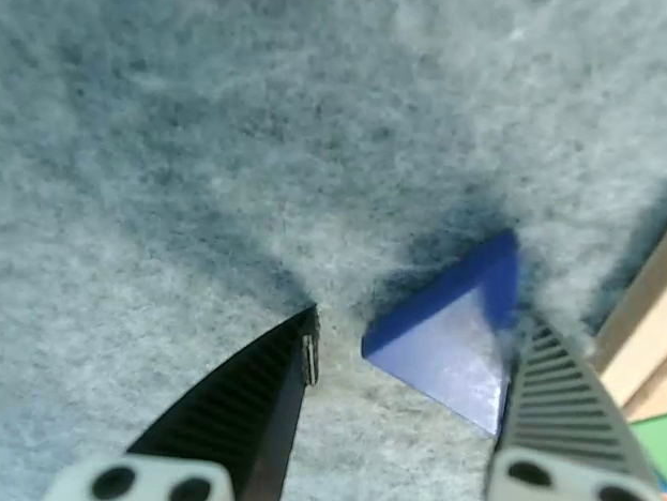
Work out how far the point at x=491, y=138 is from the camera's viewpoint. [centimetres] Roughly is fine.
8 cm
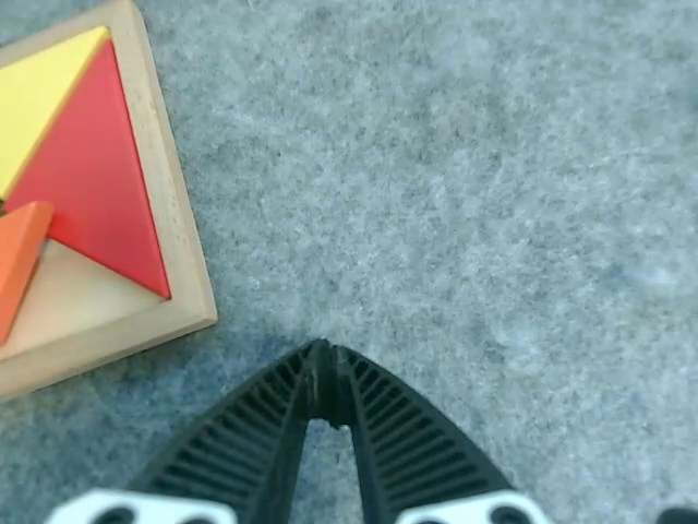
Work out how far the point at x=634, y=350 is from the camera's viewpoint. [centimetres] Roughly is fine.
13 cm
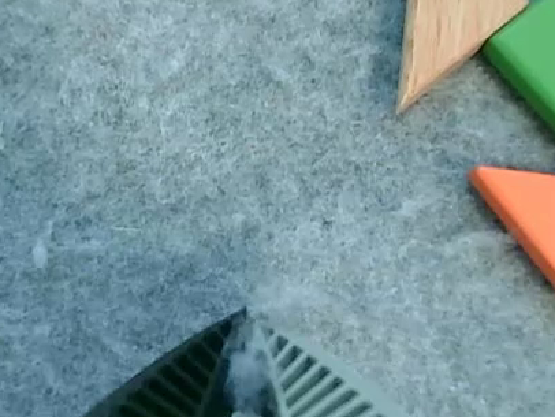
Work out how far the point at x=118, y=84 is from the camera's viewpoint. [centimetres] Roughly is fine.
14 cm
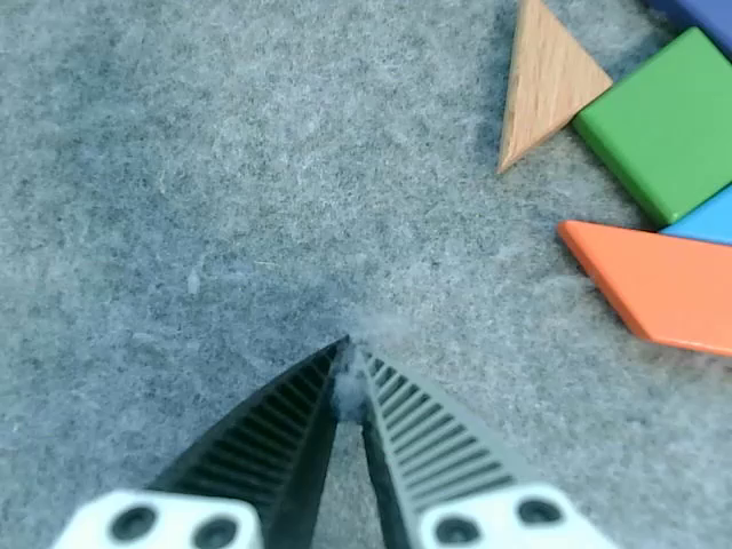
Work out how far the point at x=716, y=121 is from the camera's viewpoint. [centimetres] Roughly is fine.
12 cm
